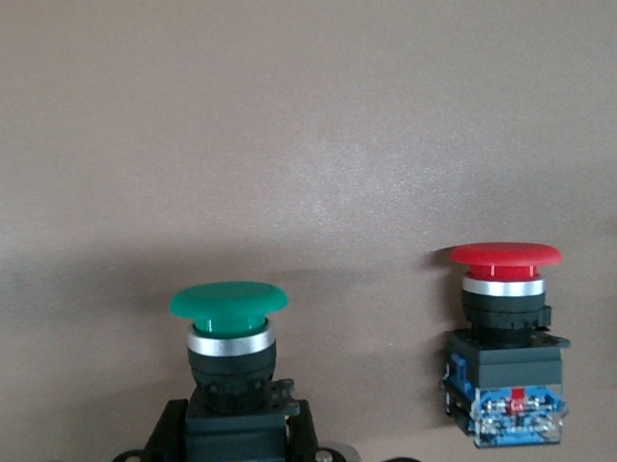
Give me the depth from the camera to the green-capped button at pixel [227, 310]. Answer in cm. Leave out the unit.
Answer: 12.8
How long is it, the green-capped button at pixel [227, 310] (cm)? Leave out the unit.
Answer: 3.4
